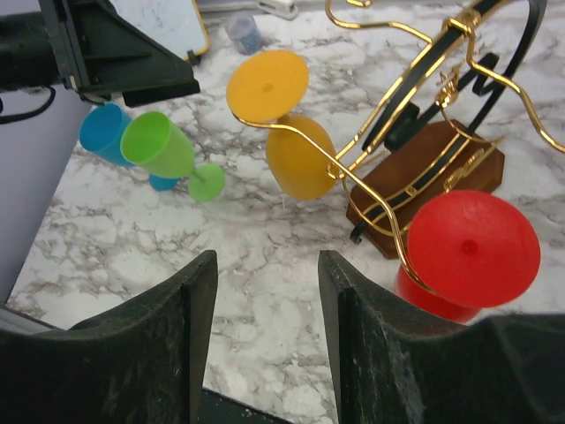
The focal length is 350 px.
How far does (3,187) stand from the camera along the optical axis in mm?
695

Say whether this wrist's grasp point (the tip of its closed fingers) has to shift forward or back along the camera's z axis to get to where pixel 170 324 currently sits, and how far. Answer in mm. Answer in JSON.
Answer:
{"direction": "back", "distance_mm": 66}

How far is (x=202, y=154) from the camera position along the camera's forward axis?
2.145 feet

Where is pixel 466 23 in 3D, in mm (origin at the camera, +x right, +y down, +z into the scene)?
(127, -132, 238)

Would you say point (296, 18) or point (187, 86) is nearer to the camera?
point (187, 86)

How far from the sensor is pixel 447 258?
217 mm

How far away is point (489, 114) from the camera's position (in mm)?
507

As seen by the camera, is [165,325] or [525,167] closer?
[165,325]

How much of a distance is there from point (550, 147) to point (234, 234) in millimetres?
475

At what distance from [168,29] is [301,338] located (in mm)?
650

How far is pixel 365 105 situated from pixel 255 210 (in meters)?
0.253

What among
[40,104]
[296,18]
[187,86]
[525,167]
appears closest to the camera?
[187,86]

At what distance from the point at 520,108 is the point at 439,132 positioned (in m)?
0.119

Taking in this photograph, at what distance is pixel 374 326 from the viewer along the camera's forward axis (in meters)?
0.072

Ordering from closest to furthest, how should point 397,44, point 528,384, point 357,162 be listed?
point 528,384, point 357,162, point 397,44

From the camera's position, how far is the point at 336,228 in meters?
0.527

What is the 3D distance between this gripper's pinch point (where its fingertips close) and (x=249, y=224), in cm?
43.0

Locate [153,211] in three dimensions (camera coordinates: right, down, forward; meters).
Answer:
(-0.245, -0.004, 0.648)

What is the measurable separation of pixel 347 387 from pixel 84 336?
0.065m

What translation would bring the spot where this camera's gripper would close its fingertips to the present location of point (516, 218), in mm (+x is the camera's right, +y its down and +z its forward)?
(151, -15, 64)

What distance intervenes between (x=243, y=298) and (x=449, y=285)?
378mm

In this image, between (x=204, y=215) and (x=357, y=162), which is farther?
(x=204, y=215)

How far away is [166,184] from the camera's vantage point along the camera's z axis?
0.654 metres

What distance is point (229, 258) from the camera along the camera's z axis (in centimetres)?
56.8

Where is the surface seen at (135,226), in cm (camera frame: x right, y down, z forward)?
(-27.9, 2.4, 65.1)

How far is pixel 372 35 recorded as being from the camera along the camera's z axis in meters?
0.618

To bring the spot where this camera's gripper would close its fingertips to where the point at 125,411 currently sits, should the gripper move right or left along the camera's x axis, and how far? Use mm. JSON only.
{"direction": "left", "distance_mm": 23}
